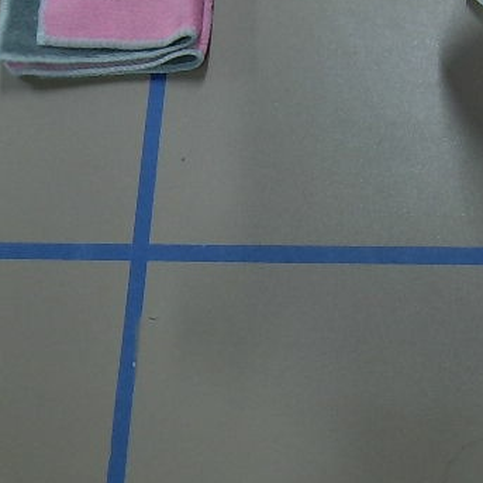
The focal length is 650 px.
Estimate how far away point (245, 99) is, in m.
0.39
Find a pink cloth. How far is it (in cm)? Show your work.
Position in the image: (120, 9)
Opposite edges: (41, 2), (210, 11)
Span in the image = √((210 − 41)² + (11 − 2)²) = 169 px
Actual span ≈ 10.6 cm
Distance = focal length × actual span ÷ span in the image = 650 × 10.6 ÷ 169 = 40.8 cm
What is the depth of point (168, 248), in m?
0.37
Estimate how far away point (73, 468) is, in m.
0.35
